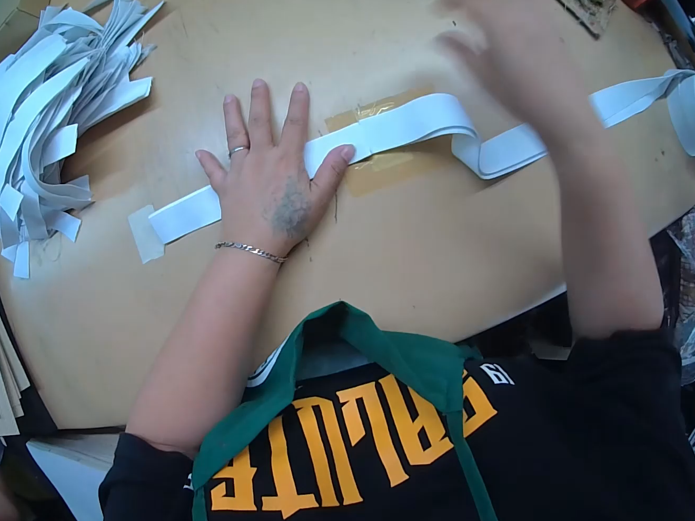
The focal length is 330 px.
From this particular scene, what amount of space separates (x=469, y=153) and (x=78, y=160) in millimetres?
401

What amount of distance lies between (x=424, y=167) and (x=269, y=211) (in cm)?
13.4

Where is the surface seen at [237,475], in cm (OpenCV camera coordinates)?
(-6.1, 12.8, 15.3)

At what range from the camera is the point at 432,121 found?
22.0 cm

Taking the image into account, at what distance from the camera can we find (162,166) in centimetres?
26.5

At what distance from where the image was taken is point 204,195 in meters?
0.267

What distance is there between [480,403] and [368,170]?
197 millimetres

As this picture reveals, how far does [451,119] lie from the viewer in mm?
211

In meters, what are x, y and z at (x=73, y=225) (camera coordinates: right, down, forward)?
(-0.309, -0.041, 0.270)

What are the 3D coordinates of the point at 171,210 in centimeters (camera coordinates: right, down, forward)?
(-16.1, -4.6, 26.5)

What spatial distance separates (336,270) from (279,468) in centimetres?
16.6

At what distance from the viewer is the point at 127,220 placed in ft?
0.901

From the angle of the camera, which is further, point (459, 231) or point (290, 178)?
point (459, 231)

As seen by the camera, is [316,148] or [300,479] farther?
[316,148]

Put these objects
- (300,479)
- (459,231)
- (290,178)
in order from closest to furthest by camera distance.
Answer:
(300,479)
(290,178)
(459,231)

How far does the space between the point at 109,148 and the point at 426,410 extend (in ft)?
1.239

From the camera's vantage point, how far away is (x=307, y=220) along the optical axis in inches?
9.60

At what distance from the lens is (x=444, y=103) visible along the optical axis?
8.33 inches

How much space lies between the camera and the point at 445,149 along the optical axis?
25.8 centimetres

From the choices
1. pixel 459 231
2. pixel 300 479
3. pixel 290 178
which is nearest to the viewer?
pixel 300 479

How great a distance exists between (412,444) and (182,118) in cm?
32.7

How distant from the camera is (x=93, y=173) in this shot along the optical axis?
264 mm
